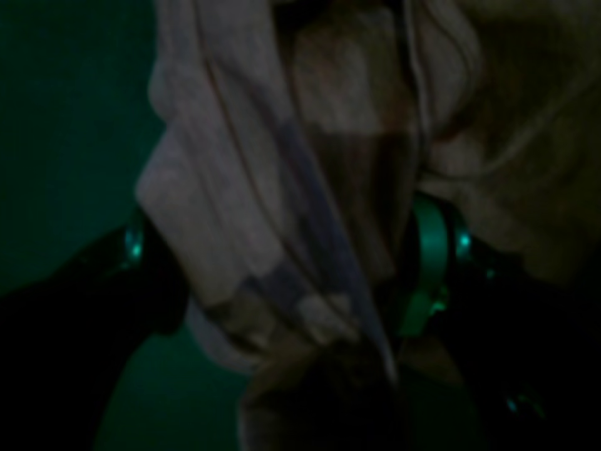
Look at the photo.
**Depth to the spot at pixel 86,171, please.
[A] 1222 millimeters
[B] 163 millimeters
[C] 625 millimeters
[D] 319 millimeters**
[B] 163 millimeters

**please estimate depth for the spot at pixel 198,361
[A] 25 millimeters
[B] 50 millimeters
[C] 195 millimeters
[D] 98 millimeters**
[C] 195 millimeters

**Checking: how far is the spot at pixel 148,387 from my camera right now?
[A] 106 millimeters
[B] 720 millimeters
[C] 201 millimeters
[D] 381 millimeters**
[C] 201 millimeters

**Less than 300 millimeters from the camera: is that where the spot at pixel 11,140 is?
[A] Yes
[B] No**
[A] Yes

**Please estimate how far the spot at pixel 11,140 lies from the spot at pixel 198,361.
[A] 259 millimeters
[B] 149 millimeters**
[B] 149 millimeters

